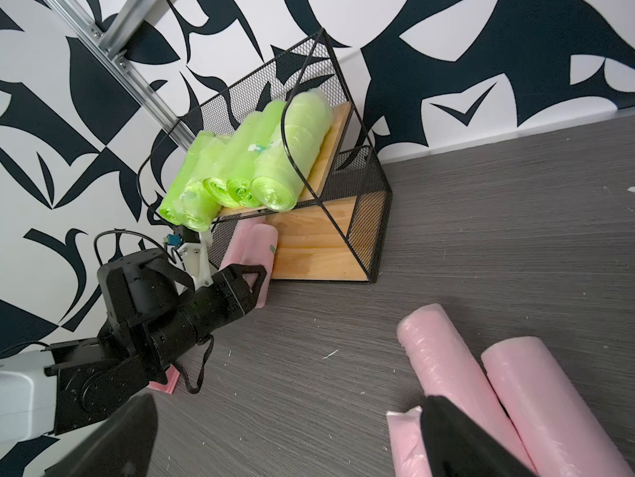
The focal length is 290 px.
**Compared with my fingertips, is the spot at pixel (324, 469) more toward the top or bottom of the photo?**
The spot at pixel (324, 469) is closer to the bottom edge than the fingertips.

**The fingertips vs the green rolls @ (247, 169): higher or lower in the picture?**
The fingertips are lower in the picture.

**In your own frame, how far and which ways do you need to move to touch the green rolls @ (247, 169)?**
To touch the green rolls @ (247, 169), the robot must shift its gripper 54 mm to the left, 11 mm up and 263 mm forward.

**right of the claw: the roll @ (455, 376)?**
Yes.

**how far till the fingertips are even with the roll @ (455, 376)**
The gripper's remaining advance to be level with the roll @ (455, 376) is 116 mm.

